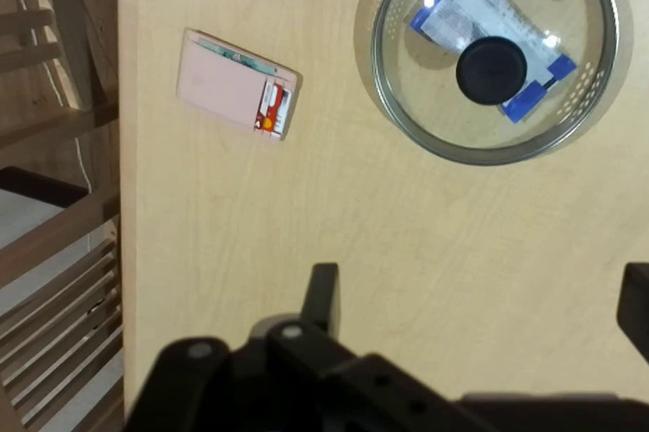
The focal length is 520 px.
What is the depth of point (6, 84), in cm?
147.7
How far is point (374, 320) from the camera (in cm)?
66.7
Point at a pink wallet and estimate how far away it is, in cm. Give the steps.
Pixel: (235, 84)
Opposite edges: (180, 61), (292, 109)
Span in the image = √((292 - 180)² + (109 - 61)²) = 122 px
Real span ≈ 11.8 cm
Depth = focal length · real span / span in the image = 520 · 11.8 / 122 = 50.3 cm
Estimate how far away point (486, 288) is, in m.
0.612
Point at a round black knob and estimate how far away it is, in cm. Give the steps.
Pixel: (491, 72)
Opposite edges: (456, 70), (526, 70)
Span in the image = 526 - 456 = 70 px
Real span ≈ 5.3 cm
Depth = focal length · real span / span in the image = 520 · 5.3 / 70 = 39.4 cm
